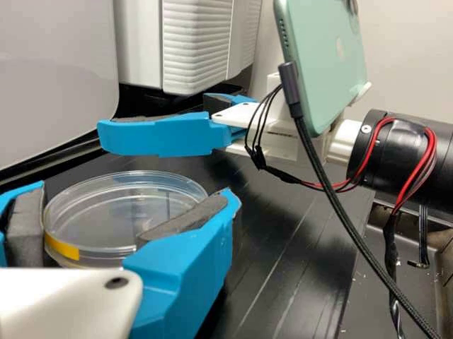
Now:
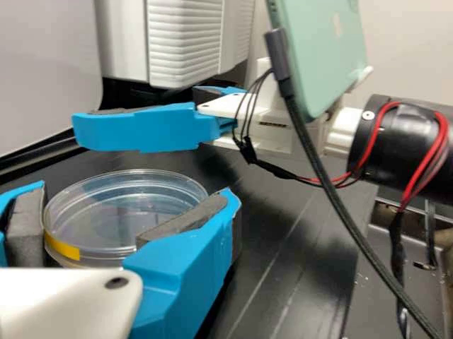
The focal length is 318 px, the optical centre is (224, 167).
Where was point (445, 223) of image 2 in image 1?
[441, 225]
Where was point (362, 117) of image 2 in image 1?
[360, 130]
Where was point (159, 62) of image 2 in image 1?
[172, 70]
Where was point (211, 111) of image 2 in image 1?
[225, 121]
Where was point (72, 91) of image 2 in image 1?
[92, 97]
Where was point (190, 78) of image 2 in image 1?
[201, 85]
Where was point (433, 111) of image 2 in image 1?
[424, 127]
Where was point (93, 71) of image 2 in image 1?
[111, 79]
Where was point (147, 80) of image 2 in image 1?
[160, 86]
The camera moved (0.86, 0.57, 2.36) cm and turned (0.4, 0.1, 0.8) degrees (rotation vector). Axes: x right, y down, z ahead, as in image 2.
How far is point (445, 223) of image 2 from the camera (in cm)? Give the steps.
Match in image 1: (441, 225)
Lens distortion: small
Corrected for the turn = (441, 225) rotated by (-0.4, -0.1, -0.8) degrees = (441, 224)
Disparity in x = 441 − 445 = -4 px, too small to triangulate
Estimated depth ≈ 47.9 cm
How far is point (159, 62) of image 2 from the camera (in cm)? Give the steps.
Match in image 1: (172, 70)
Lens distortion: small
Corrected for the turn = (172, 70) rotated by (-0.4, -0.1, -0.8) degrees = (170, 73)
Disparity in x = 170 − 159 = 11 px
Pixels from centre = 170 − 224 = -54 px
Depth = (focal length × move right − pixels from centre × move ahead) ÷ disparity = (318 × 0.86 − (-54) × 2.36) ÷ 11 = (273.48 − (-127.44)) ÷ 11 = 400.92 ÷ 11 = 36.4 cm
